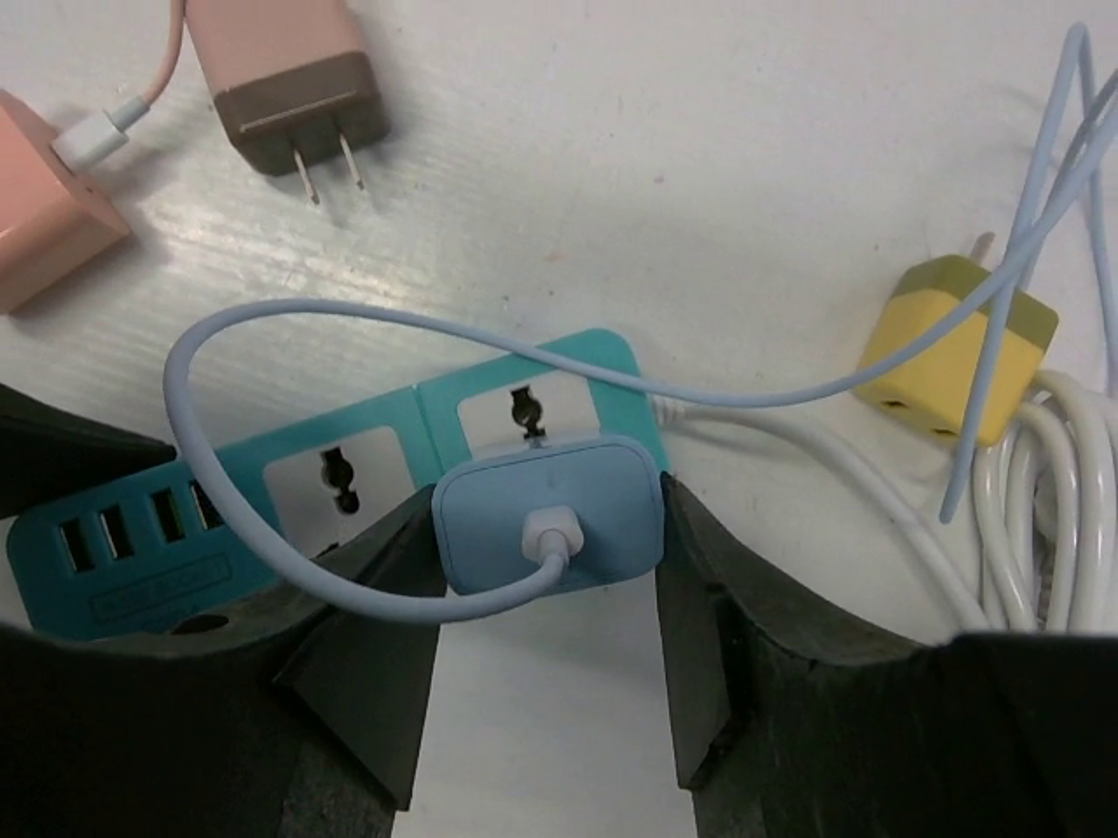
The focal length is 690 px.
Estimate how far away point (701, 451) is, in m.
0.198
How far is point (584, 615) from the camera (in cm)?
19.4
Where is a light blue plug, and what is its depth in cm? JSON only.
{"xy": [551, 512], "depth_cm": 12.6}
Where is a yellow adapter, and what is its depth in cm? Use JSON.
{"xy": [956, 343], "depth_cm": 18.8}
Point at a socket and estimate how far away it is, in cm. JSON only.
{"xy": [524, 412], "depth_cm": 16.4}
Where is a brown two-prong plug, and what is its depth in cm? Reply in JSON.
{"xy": [297, 88], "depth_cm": 16.3}
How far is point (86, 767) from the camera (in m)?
0.044
